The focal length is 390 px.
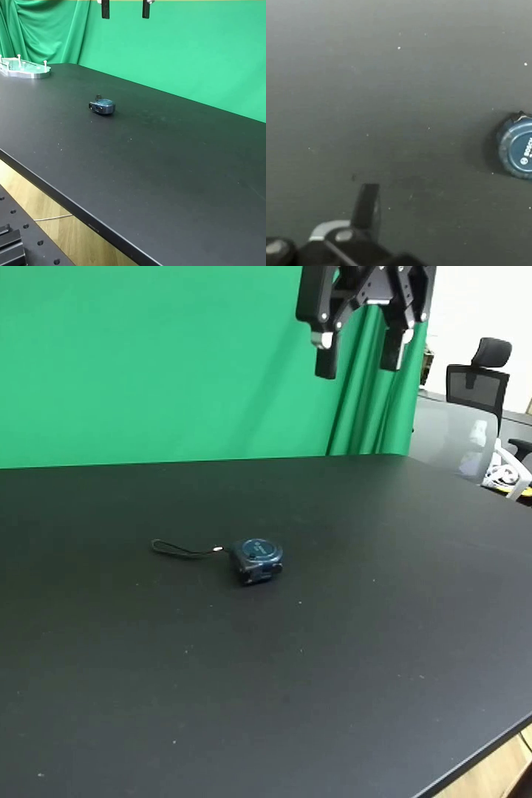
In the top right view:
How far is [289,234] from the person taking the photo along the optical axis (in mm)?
473

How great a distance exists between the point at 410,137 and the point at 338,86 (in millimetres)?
91

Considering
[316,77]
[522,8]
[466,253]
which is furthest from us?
[466,253]

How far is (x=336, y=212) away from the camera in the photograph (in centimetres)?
45.4

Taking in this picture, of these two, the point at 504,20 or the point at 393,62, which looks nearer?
the point at 504,20

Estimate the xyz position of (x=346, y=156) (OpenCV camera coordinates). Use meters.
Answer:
(-0.057, 0.026, 0.431)

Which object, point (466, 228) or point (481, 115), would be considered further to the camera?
point (466, 228)

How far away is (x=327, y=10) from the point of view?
0.391m

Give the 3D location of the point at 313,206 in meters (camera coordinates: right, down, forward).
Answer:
(-0.099, 0.086, 0.456)

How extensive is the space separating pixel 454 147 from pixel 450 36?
111 mm

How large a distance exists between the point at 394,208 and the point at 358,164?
0.065 m

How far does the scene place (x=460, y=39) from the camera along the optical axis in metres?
0.378

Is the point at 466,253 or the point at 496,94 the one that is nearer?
the point at 496,94

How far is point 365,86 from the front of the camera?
0.406m

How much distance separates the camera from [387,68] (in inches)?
15.63

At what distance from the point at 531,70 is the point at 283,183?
0.965 ft

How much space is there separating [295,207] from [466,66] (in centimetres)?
25.2

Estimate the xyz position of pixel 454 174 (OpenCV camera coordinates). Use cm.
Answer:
(6.0, 4.4, 41.7)

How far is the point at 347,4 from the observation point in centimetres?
38.7

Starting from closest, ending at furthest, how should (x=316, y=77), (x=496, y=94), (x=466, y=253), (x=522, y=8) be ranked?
(x=522, y=8) < (x=496, y=94) < (x=316, y=77) < (x=466, y=253)

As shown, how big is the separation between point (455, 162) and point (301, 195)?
0.597 ft

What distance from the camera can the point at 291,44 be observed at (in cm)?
40.6

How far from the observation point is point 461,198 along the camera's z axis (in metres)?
0.424
